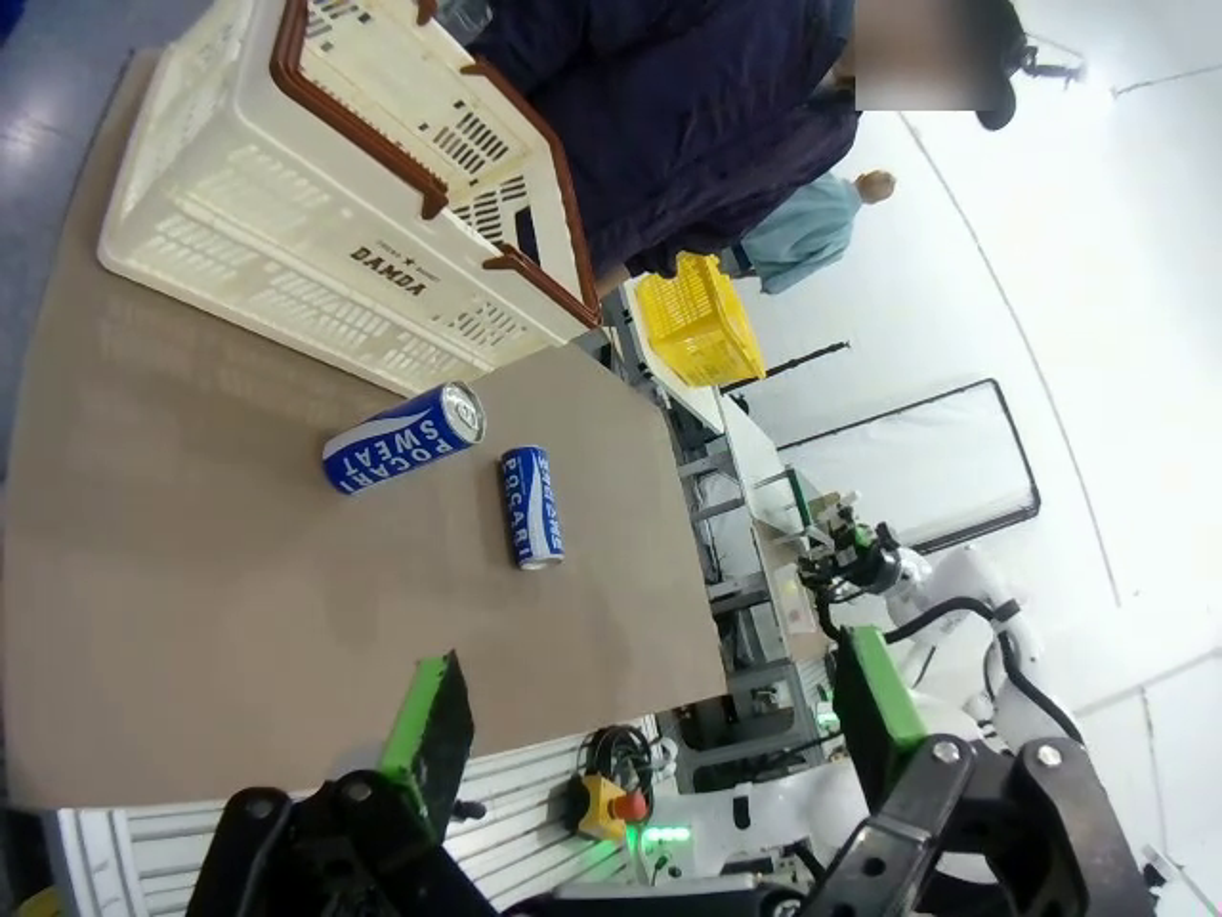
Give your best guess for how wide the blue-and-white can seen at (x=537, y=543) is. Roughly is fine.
I'd say 5 centimeters.
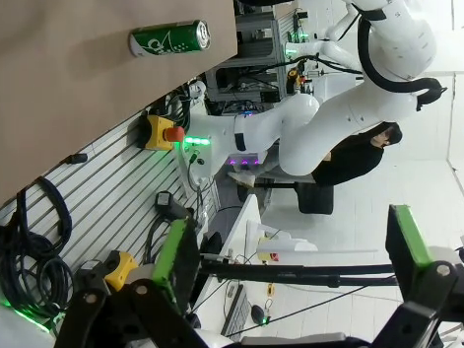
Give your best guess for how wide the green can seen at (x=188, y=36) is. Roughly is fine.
I'd say 5 centimeters.
